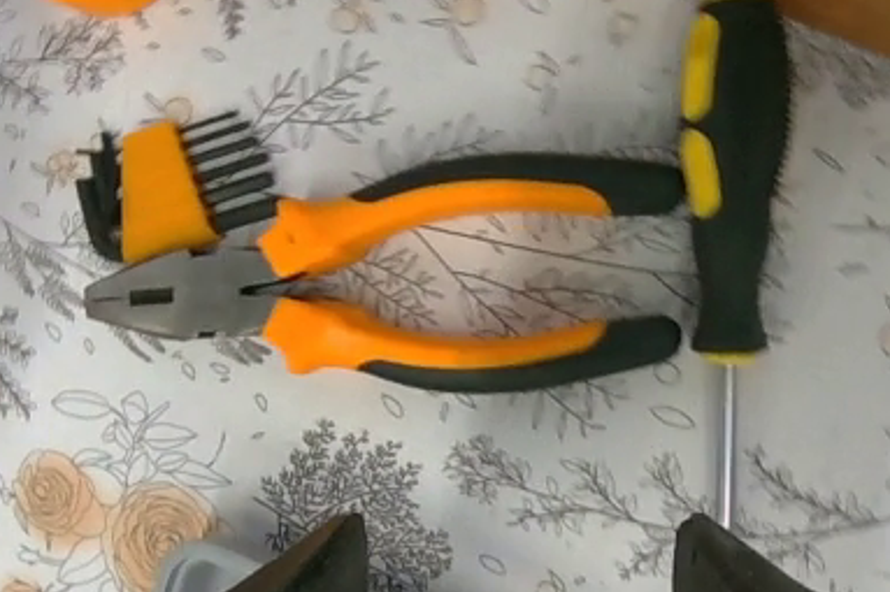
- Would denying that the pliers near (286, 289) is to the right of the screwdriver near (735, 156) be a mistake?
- no
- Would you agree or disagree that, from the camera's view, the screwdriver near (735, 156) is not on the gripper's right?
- disagree
